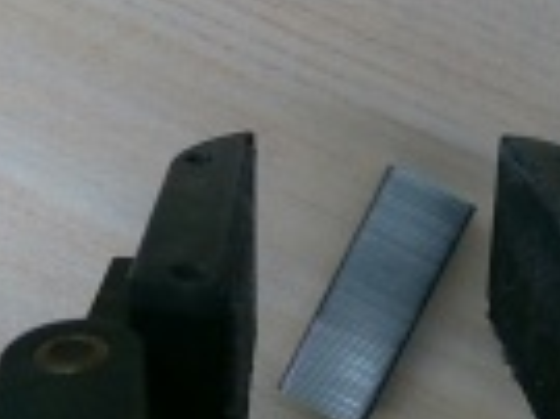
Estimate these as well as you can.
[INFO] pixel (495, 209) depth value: 0.118 m
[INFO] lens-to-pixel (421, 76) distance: 0.127 m
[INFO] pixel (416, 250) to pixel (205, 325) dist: 0.052 m
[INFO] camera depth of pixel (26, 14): 0.132 m
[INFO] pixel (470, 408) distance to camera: 0.129 m
